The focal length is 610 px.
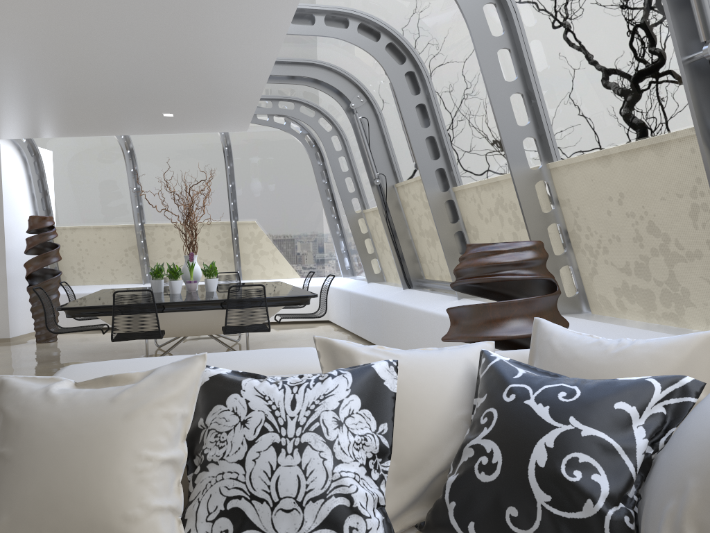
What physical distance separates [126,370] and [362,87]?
5351 millimetres

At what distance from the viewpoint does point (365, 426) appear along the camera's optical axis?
157cm

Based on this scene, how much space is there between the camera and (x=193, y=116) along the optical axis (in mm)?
7607

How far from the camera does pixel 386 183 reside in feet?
22.4

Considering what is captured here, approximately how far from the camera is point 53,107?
6914 mm

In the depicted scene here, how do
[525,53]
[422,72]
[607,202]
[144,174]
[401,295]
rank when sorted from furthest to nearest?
[144,174], [401,295], [422,72], [525,53], [607,202]

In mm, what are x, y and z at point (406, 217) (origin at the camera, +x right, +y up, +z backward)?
(581, 550, -6919)

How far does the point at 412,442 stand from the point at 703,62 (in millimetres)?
2012

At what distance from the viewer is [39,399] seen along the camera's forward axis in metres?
1.50

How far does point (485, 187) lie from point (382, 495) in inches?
148

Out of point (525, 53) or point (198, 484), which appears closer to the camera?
point (198, 484)

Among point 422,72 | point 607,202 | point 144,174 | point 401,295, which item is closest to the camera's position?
point 607,202

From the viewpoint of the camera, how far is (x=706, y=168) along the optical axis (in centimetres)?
254

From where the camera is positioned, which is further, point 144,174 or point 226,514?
point 144,174

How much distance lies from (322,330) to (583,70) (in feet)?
20.7

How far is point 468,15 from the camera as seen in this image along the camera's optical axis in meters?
3.90

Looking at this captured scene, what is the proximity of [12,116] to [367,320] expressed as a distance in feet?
16.0

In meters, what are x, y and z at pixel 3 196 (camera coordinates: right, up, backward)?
(-5.15, 1.03, -9.02)

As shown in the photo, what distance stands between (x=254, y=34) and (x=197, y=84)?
1.58 meters

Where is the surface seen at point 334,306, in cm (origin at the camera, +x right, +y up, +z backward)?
(-32, -62, -954)

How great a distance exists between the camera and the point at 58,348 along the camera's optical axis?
829cm

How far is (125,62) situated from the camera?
5374 mm

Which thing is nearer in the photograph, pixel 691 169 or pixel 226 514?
pixel 226 514
